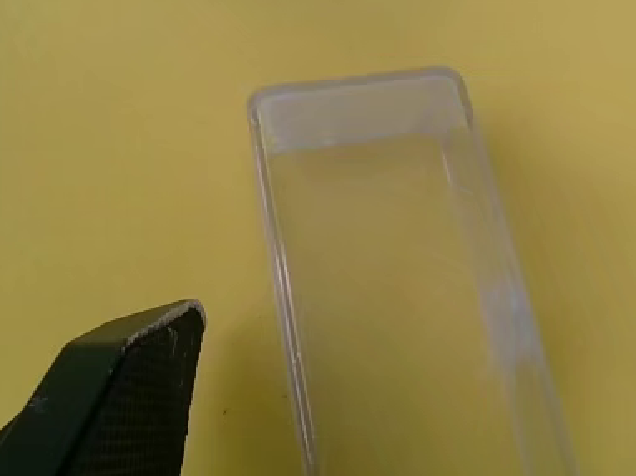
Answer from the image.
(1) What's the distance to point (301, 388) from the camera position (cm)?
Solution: About 11.2 cm.
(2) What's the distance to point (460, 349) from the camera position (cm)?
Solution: About 11.6 cm.
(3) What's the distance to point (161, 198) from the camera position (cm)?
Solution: About 12.7 cm.
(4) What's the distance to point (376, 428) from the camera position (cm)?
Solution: About 10.9 cm.
